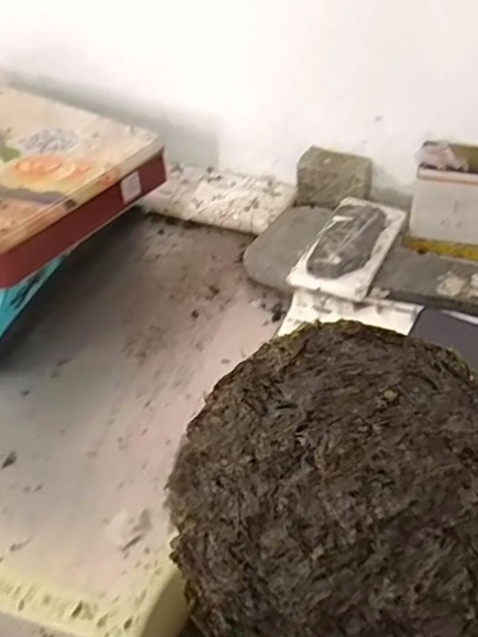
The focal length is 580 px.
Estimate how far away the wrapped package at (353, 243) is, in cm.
75.7
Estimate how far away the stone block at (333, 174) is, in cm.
85.2
